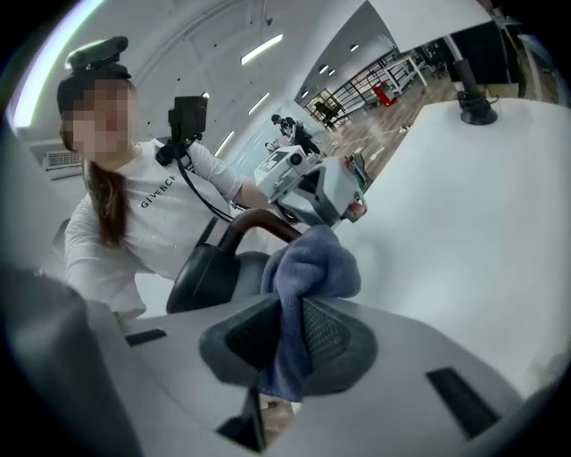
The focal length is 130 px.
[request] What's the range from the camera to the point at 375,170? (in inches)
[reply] 58.2 inches.
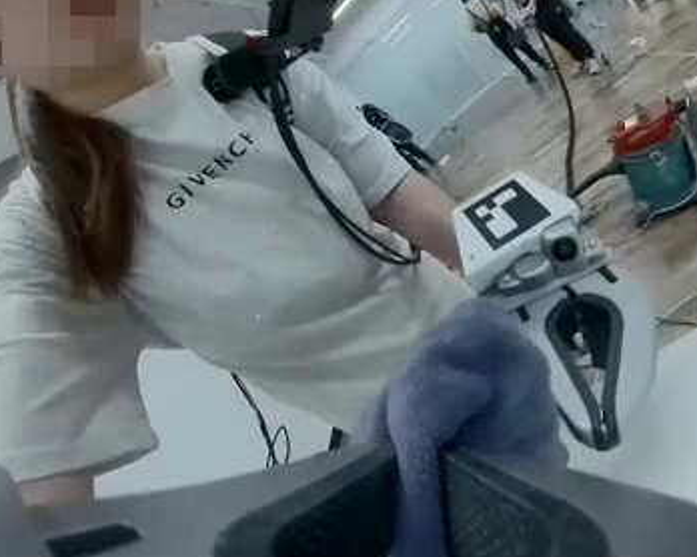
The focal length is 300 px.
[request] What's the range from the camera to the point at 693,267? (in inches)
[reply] 27.2 inches.
